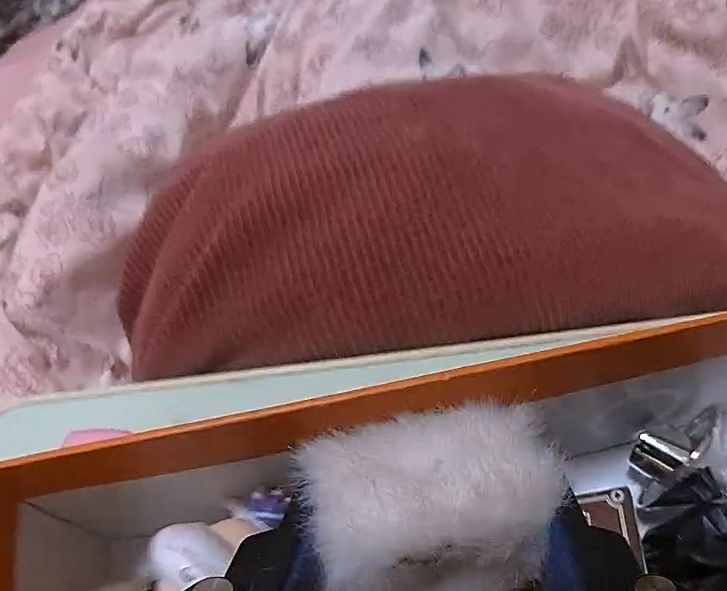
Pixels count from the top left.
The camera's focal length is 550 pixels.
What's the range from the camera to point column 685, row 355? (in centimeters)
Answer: Roughly 10.8 cm.
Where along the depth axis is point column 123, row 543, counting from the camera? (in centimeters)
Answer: Approximately 13.4 cm.
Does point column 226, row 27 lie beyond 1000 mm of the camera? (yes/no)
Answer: no
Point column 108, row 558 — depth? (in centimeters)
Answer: Its depth is about 13.1 cm.
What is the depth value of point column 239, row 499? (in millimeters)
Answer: 127 mm or so.
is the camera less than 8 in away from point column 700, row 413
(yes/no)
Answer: yes
